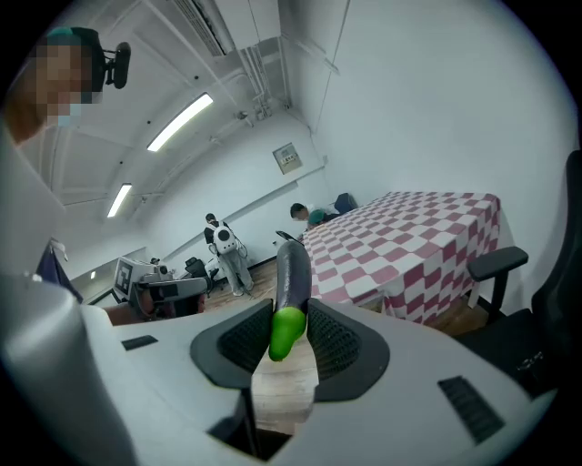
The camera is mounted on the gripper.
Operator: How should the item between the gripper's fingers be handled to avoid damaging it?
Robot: It should be held with gentle, even pressure around its body so that its surface is not bruised.
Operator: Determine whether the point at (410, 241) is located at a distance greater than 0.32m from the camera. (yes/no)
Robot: yes
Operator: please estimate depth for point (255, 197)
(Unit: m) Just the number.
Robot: 2.94
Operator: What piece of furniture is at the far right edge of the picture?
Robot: A black chair with an armrest.
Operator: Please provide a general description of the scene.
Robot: A gripper with dark fingers holds a dark purple eggplant with a bright green end in a white-walled room. Behind it is a surface covered with a red and white checkered cloth, with a black chair to the right. Several people are present, including one standing in the background with a white pack on the back, and long lights are mounted on the ceiling.
